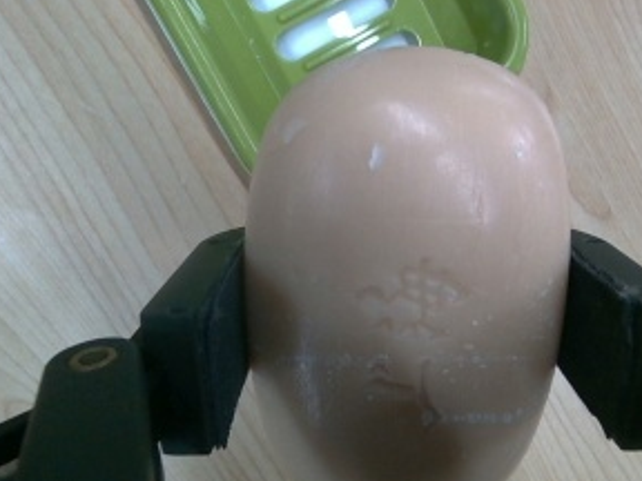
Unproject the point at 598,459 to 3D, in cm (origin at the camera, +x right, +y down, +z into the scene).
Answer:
(11.1, 8.8, 18.1)

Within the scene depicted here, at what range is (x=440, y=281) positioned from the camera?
0.073m

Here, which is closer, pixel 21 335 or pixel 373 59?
pixel 373 59

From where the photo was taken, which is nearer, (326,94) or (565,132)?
(326,94)

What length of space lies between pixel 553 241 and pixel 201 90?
0.110 m

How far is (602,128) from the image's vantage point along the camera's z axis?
170mm

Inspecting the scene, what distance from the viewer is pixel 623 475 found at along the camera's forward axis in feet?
0.597

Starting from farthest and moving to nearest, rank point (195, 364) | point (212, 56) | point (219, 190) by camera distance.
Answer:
1. point (219, 190)
2. point (212, 56)
3. point (195, 364)

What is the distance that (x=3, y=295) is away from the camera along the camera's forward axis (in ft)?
0.589

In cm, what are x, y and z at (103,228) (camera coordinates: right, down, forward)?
(-7.5, -0.4, 17.6)

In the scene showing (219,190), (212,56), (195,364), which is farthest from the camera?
(219,190)

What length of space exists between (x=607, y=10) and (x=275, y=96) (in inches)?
4.90

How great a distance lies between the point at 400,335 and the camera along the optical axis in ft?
0.246

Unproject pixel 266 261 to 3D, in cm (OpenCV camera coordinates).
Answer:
(-0.9, 0.4, 8.2)

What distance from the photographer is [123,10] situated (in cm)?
17.0

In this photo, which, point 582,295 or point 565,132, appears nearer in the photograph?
point 582,295

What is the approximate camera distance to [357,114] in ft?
0.237

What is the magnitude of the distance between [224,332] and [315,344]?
0.015 metres

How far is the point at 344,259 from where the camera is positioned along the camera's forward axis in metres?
0.074

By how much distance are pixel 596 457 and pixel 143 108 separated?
215mm

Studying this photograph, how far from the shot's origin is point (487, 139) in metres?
0.071

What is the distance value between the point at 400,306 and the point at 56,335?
15.1cm

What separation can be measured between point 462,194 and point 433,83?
0.70 inches
